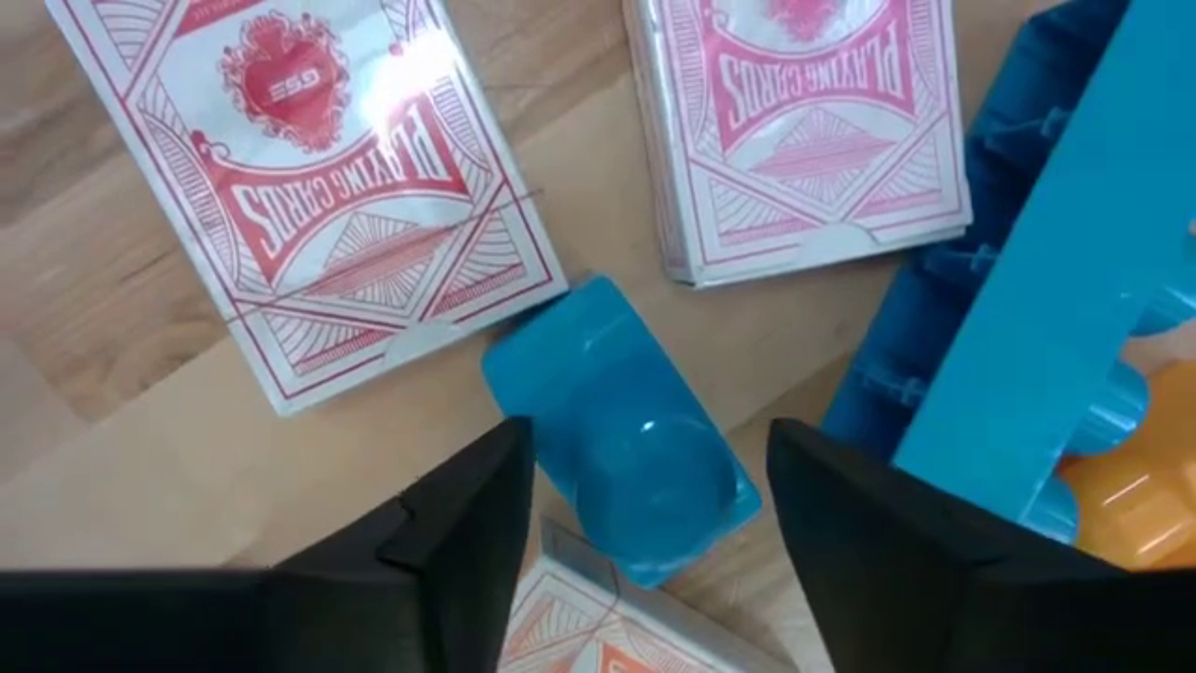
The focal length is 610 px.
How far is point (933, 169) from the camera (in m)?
0.13
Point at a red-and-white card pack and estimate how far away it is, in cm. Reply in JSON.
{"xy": [301, 113], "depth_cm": 11.8}
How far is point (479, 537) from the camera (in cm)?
7.3
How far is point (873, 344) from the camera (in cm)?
14.5
